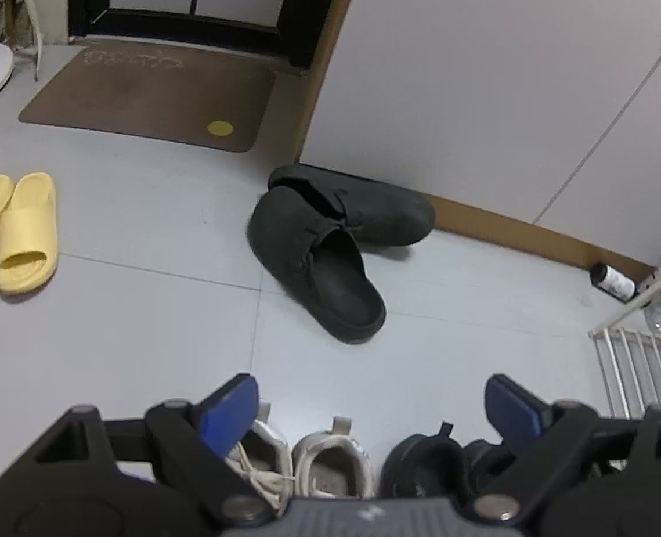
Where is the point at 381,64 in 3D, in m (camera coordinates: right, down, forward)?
(0.069, -0.299, 0.573)

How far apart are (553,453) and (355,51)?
0.602m

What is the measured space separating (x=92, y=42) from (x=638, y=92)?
1.332m

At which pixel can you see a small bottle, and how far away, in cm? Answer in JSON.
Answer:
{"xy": [613, 281], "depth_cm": 88.1}

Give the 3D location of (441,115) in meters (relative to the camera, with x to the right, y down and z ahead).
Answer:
(0.173, -0.246, 0.636)

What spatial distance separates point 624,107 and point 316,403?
0.700 meters

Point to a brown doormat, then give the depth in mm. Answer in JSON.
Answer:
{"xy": [154, 96], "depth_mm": 887}

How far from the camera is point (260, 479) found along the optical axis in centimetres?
38.9

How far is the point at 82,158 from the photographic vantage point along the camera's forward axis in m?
0.723

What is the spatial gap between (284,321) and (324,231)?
147 mm

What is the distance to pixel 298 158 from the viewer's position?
72.6 centimetres

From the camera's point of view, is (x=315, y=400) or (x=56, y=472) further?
(x=315, y=400)

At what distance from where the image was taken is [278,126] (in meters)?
0.923

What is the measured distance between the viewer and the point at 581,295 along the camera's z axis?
872 millimetres

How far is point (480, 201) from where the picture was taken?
30.77 inches

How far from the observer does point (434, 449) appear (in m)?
0.481

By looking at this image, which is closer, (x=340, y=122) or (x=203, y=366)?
(x=203, y=366)

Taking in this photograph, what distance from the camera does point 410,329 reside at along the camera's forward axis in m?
0.691

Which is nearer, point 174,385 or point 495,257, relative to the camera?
point 174,385
